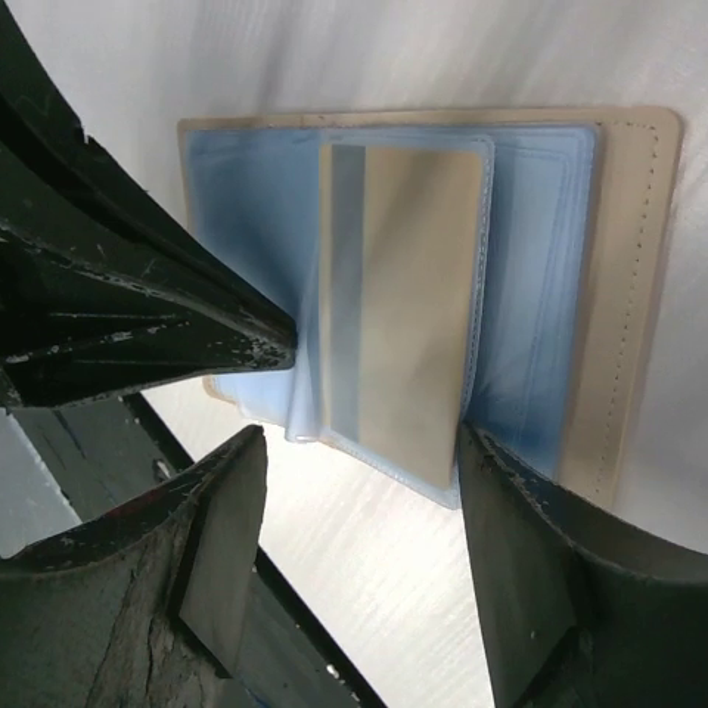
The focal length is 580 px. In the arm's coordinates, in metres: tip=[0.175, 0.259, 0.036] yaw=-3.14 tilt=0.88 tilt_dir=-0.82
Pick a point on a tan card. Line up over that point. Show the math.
Tan card: pixel (415, 295)
Spot straight below the gripper: (404, 417)
Error right in the image ≈ 0.003 m
Error up in the image ≈ 0.035 m
Image right, in the arm's axes = (cos(yaw), sin(yaw)) = (cos(-3.14), sin(-3.14)) = (-1.000, -0.002)
Image up, in the arm's axes = (-sin(yaw), cos(yaw)) = (0.002, -1.000)
Move = error right × image right + error up × image up = 0.003 × (-1.000, -0.002) + 0.035 × (0.002, -1.000) = (-0.003, -0.035) m
Goal = tip + move = (0.175, 0.259) + (-0.003, -0.035) = (0.172, 0.224) m
Distance to move = √((-0.003)² + (-0.035)²) = 0.035 m
Lined up already (within 0.02 m)? 0.035 ≥ 0.02, so no
